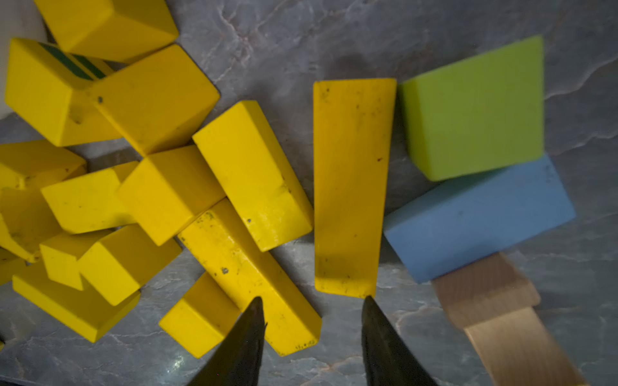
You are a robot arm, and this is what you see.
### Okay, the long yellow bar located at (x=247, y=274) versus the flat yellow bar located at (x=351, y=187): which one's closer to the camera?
Comparing the long yellow bar located at (x=247, y=274) and the flat yellow bar located at (x=351, y=187), the smaller distance from the camera belongs to the flat yellow bar.

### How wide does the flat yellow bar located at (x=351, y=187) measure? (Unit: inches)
The flat yellow bar located at (x=351, y=187) has a width of 1 inch.

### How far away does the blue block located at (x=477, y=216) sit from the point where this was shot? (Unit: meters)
The z-distance from the camera to the blue block located at (x=477, y=216) is 0.08 meters.

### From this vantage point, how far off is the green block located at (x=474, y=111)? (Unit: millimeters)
From the lens, the green block located at (x=474, y=111) is about 60 millimeters away.

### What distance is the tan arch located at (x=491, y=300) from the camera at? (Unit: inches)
The depth of the tan arch located at (x=491, y=300) is 3 inches.

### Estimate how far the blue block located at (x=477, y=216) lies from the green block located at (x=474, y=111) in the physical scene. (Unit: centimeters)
The green block located at (x=474, y=111) and the blue block located at (x=477, y=216) sit about 4 centimeters from each other.

